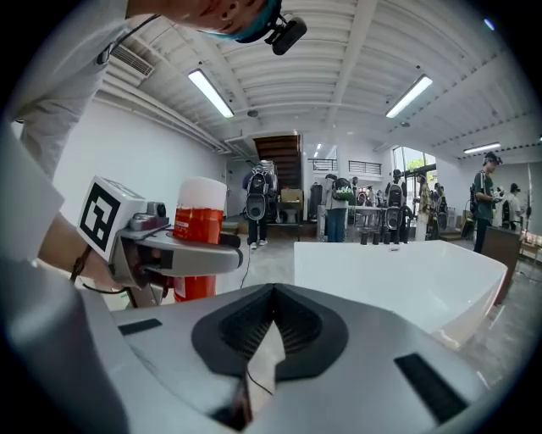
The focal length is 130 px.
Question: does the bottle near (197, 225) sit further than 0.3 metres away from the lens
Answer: No.

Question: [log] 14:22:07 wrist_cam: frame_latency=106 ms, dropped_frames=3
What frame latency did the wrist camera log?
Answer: The wrist camera logged a frame latency of 106 ms.

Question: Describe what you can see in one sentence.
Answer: I see a large room with a white ceiling and strip lights, a red and white container beside a grey device with a black-and-white marker, a white surface, and people and equipment in the background.

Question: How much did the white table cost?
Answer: I can't tell what the white table cost from the picture.

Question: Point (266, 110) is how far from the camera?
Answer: About 2.37 metres.

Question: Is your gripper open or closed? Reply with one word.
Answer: Open

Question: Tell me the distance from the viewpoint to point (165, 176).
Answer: About 2.08 metres.

